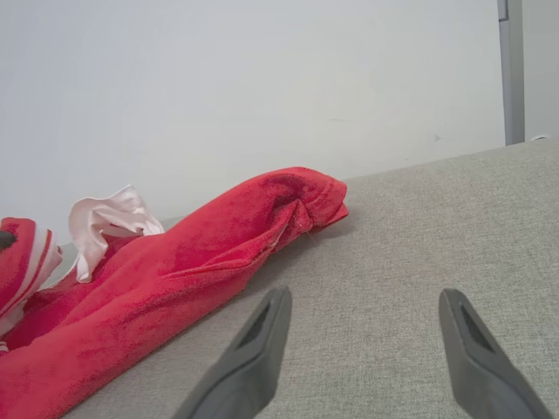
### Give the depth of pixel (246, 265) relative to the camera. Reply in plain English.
9.9 inches from the camera.

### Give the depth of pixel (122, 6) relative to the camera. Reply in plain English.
22.5 inches from the camera.

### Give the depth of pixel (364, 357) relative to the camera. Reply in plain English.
7.4 inches from the camera.

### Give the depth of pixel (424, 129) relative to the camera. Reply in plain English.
21.5 inches from the camera.

